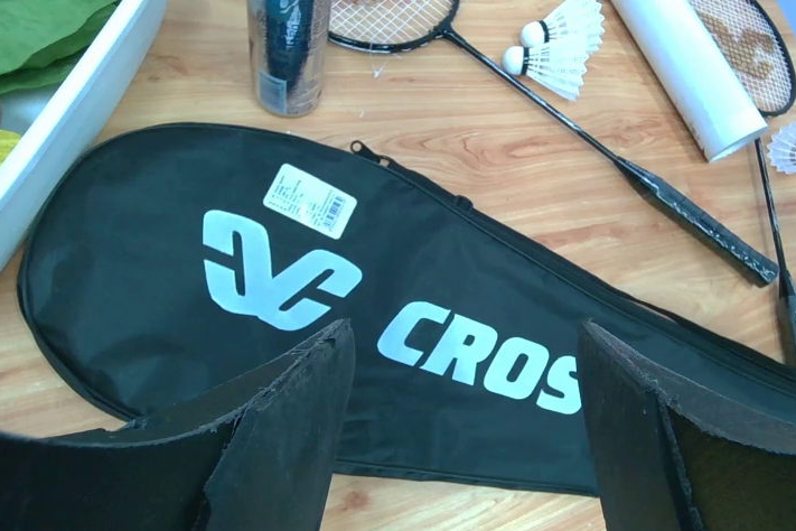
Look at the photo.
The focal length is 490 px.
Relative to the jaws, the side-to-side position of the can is 12.1cm left.
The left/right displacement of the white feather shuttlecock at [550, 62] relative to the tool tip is 7.7cm right.
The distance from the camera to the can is 31.4cm.
